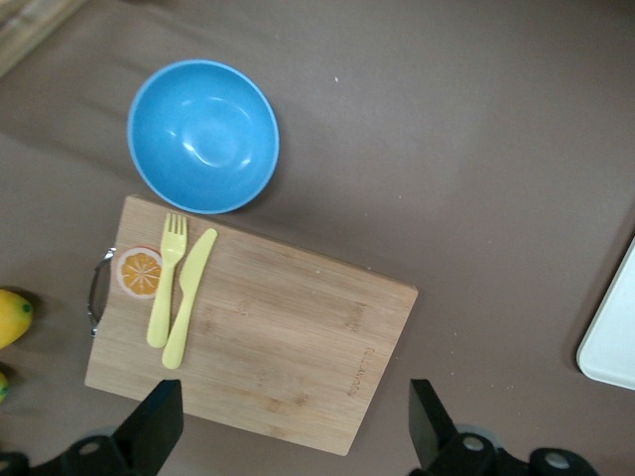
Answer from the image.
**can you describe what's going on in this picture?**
a wooden cutting board with a metal handle sits on a grayish-brown surface, holding a pale yellow fork and knife and an orange citrus slice. a blue bowl is just above it, with yellow fruit-like objects at the left edge and part of a white item with a rounded corner at the right. two black gripper fingers poke in from the bottom.

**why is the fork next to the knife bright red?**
the fork isn't red, it's pale yellow like the knife.

**What is the depth value of point x=94, y=440, in m? No need to be exact.**
0.11 meters.

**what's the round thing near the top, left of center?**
a blue bowl

**Camera distance of point x=311, y=325, in m? No need to be exact.**
0.44 meters.

**Please report the distance between the lens and the board seen at x=268, y=337. In m, please. No need to be exact.**
0.44 meters.

